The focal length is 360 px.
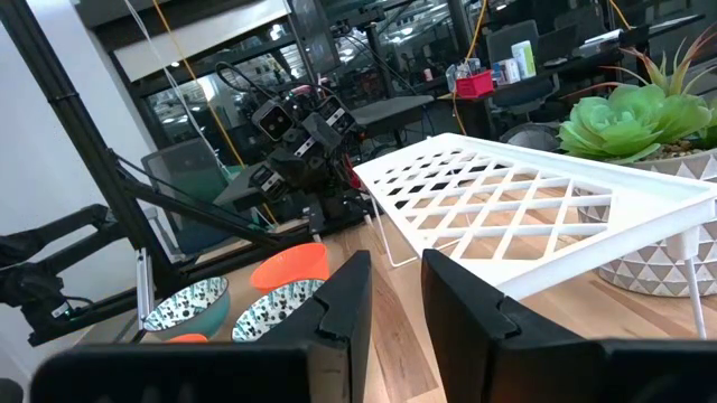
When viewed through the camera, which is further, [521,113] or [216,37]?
[521,113]

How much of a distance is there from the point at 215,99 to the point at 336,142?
9.148 feet

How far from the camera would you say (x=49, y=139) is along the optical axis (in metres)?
2.320

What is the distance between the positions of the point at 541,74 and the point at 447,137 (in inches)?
87.45

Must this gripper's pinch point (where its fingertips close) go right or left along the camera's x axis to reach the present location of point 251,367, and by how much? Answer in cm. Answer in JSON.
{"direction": "left", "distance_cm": 2.1}

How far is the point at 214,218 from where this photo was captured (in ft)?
2.326

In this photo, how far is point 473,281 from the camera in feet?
0.267

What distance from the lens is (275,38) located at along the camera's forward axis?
276.2 centimetres

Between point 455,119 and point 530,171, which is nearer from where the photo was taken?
point 530,171

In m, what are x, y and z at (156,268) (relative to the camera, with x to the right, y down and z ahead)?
(-0.404, 0.128, 0.704)

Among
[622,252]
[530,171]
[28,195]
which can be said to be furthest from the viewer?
[28,195]

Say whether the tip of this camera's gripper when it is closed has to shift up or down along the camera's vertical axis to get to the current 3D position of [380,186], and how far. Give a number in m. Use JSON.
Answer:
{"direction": "up", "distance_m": 0.035}

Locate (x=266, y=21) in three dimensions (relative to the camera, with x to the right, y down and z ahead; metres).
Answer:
(-0.723, -1.339, 2.680)

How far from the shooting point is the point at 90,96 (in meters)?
2.559

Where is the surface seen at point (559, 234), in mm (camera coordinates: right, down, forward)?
(103, 17, 190)

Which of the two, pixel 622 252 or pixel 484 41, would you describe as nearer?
pixel 622 252

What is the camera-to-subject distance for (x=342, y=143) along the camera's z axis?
60.8 cm

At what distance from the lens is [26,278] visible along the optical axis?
0.691 m

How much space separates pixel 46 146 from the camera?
2.300 metres

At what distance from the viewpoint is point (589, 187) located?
0.755 feet

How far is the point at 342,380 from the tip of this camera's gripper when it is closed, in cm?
5.8

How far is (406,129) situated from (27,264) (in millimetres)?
1026

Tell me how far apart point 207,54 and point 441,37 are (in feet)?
6.556

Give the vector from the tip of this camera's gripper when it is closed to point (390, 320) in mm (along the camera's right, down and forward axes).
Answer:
(20, 116, 305)

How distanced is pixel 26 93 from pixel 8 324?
1.385 metres

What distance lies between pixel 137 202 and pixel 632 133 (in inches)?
29.68

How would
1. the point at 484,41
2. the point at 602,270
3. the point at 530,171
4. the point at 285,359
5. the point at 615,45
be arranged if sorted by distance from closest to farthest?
the point at 285,359, the point at 530,171, the point at 602,270, the point at 615,45, the point at 484,41
